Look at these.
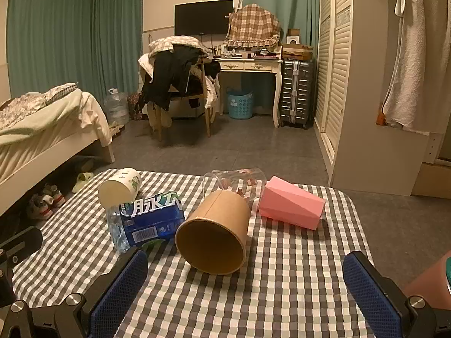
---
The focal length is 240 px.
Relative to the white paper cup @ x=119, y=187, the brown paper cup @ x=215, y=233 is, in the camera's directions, 16.7 centimeters to the right, 6.7 centimeters down and 1.6 centimeters back.
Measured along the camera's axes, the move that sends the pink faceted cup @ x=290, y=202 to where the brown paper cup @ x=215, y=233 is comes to 11.2 centimeters to the left, 4.5 centimeters down and 1.2 centimeters back.
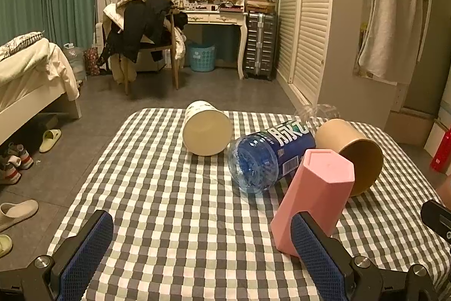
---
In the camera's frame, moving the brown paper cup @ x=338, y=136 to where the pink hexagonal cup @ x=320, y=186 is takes 8.5 centimeters to the left, 4.5 centimeters down and 10.4 centimeters back.
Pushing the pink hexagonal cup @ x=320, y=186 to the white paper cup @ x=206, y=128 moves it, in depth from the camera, farther
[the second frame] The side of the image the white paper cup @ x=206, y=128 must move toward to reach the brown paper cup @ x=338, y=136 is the right.
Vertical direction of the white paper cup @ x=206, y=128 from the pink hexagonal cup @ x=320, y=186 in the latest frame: up
